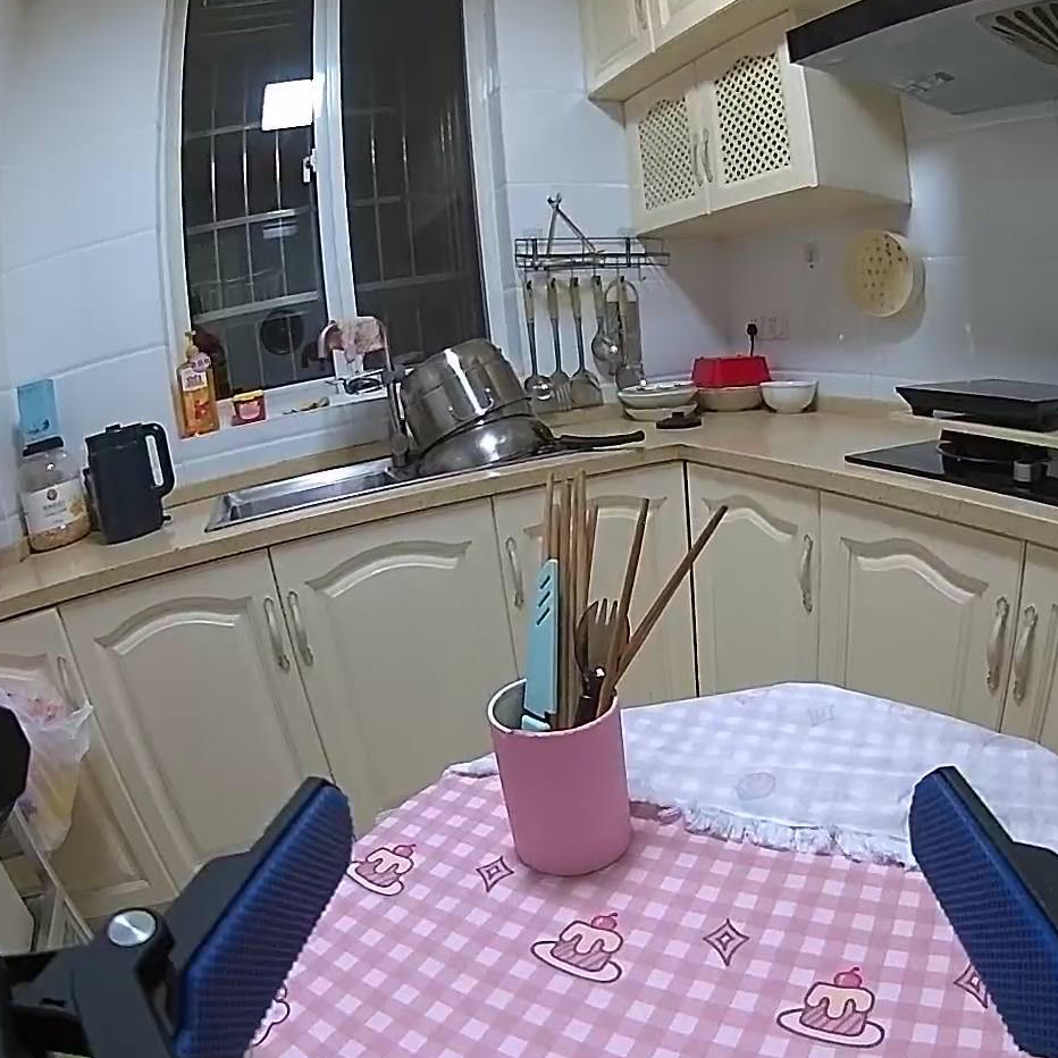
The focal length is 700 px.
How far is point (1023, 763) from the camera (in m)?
0.46
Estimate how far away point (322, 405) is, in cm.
162.1
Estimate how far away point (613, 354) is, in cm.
193.6
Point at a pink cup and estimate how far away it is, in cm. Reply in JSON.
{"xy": [560, 780], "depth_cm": 39.6}
